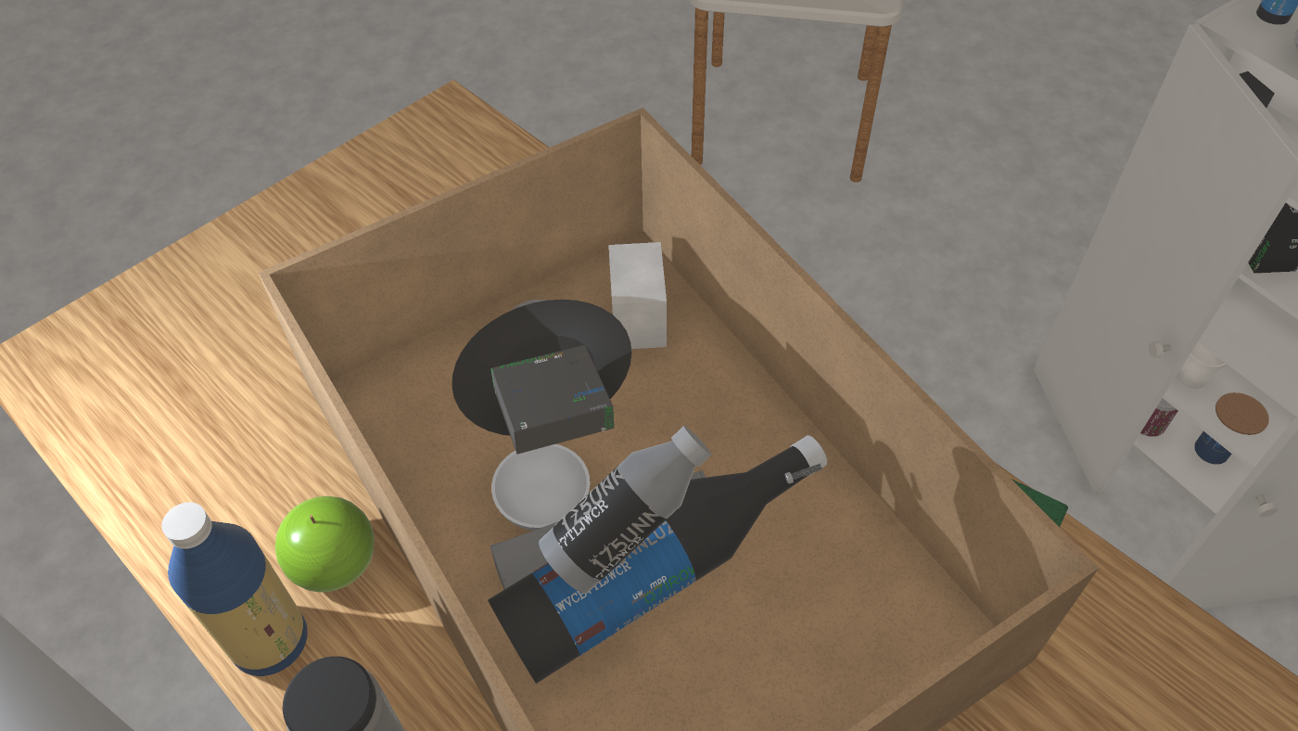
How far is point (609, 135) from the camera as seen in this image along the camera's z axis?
106.6 centimetres

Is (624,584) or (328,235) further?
(328,235)

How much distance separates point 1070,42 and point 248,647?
2.701 metres

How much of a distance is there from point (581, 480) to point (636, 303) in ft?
0.597

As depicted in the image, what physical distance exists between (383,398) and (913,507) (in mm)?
517

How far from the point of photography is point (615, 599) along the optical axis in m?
0.843

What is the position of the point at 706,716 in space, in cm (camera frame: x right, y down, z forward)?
(4.6, 28.4, 87.6)

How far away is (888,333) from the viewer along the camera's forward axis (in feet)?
7.495

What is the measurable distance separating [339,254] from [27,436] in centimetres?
37.3

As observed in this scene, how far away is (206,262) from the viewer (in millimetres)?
1187

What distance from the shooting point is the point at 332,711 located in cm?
73.3

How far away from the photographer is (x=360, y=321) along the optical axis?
1.049 metres

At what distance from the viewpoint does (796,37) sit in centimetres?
290.0

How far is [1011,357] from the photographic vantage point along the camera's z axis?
88.28 inches

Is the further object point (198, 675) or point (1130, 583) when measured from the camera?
point (198, 675)

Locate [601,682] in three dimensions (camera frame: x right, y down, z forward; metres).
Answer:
(-0.039, 0.261, 0.894)

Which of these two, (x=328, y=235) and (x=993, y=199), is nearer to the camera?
(x=328, y=235)

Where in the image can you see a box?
[552,399]
